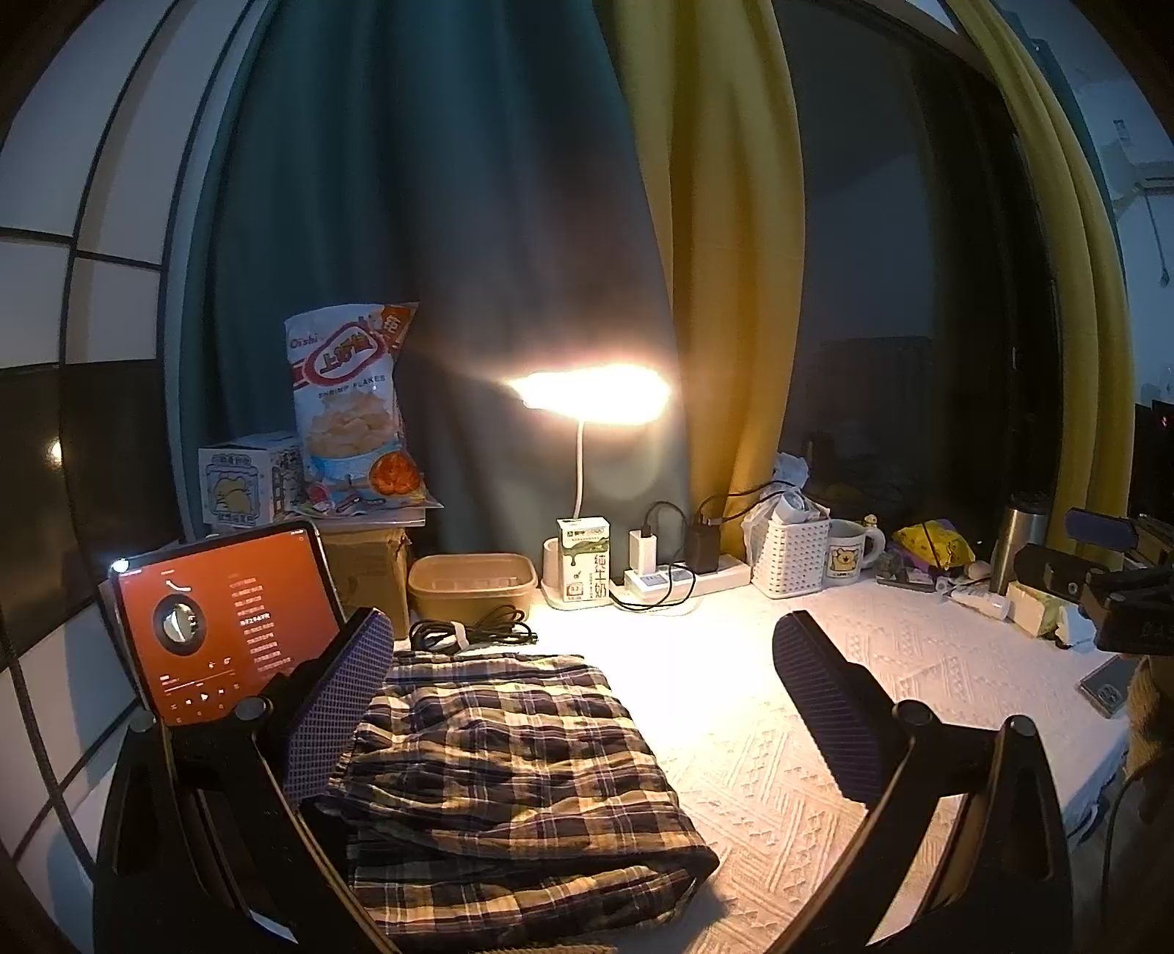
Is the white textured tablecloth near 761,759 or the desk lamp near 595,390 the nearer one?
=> white textured tablecloth
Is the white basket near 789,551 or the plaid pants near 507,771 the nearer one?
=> plaid pants
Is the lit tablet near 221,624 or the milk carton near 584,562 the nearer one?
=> lit tablet
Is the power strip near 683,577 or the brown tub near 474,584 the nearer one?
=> brown tub
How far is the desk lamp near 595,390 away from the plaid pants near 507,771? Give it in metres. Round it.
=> 0.39
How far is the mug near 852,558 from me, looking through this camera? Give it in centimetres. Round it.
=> 60
